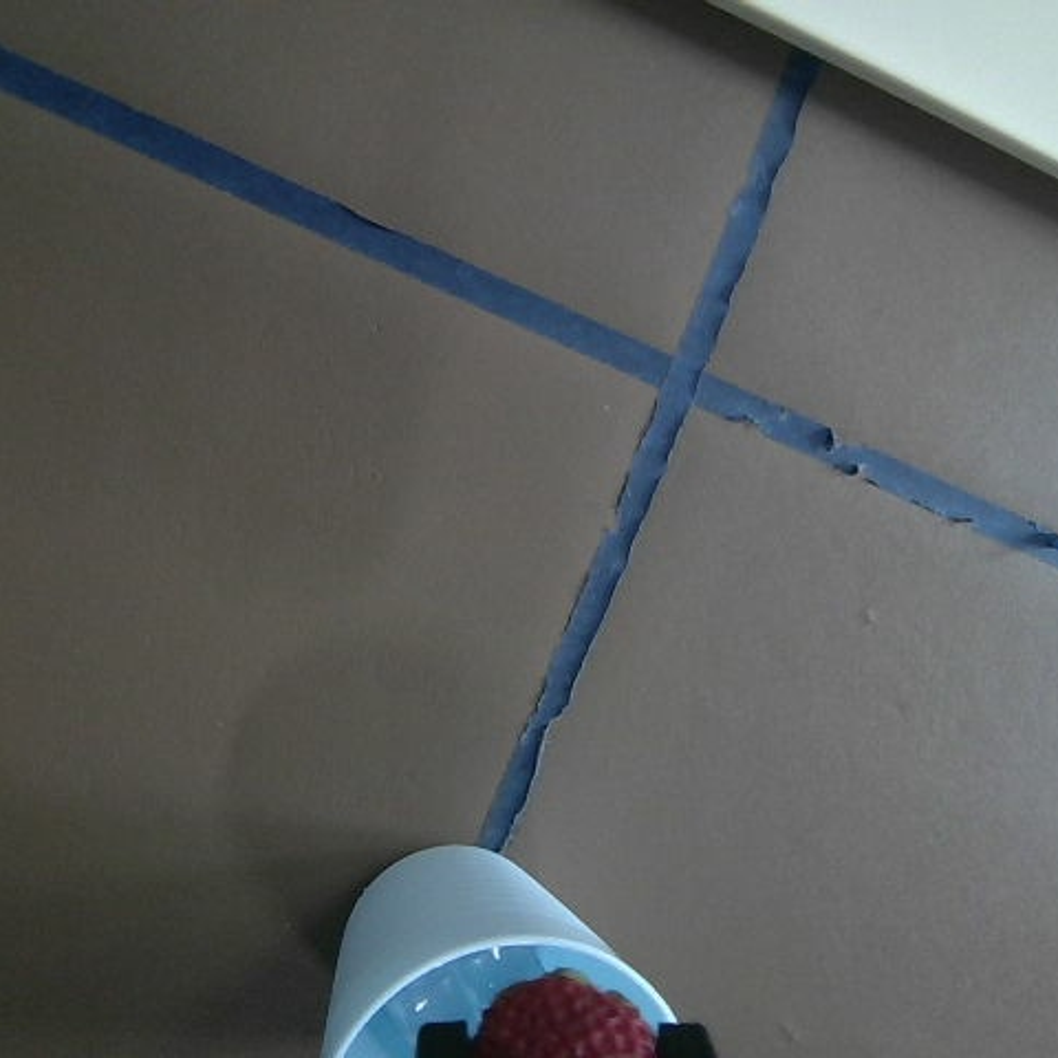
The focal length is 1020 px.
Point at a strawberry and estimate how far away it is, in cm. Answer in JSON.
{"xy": [552, 1015], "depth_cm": 15.4}
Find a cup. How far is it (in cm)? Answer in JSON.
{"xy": [455, 924], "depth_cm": 21.4}
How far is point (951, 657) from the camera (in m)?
0.31
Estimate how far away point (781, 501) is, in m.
0.29
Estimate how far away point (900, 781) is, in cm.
30.7
